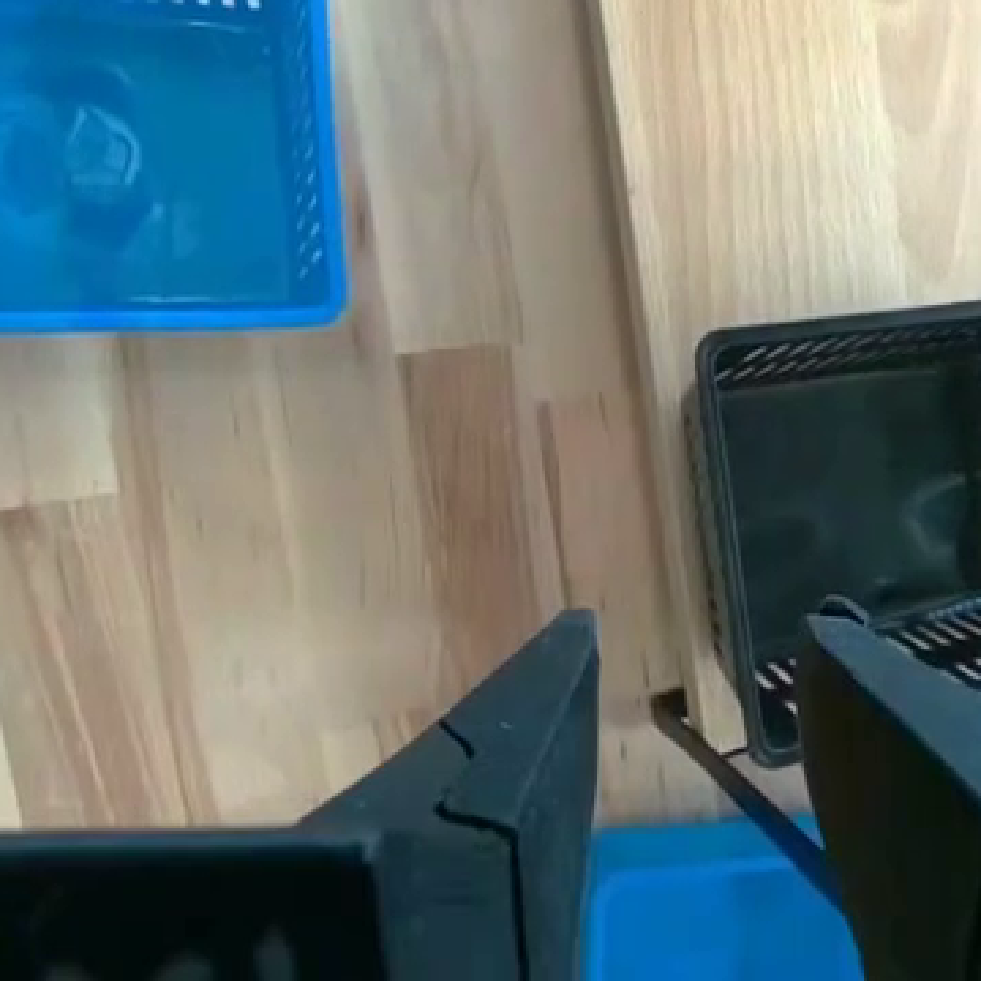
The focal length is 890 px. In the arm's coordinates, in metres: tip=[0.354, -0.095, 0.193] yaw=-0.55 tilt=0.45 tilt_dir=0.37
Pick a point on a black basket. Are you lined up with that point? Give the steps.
Black basket: pixel (944, 519)
Going straight down, the gripper lands at: (484, 542)
Offset right in the picture ≈ 0.170 m
Offset up in the picture ≈ 0.008 m
Picture right, in the arm's axes = (cos(yaw), sin(yaw)) = (cos(-0.55), sin(-0.55)) = (0.853, -0.523)
Picture up, in the arm's axes = (-sin(yaw), cos(yaw)) = (0.523, 0.853)
Move = offset right × picture right + offset up × picture up = 0.170 × (0.853, -0.523) + 0.008 × (0.523, 0.853) = (0.149, -0.082) m
Target = tip + move = (0.354, -0.095) + (0.149, -0.082) = (0.503, -0.177) m
Length of the move = √(0.149² + (-0.082)²) = 0.170 m
Lined up (within 0.02 m)? 0.170 ≥ 0.02, so no
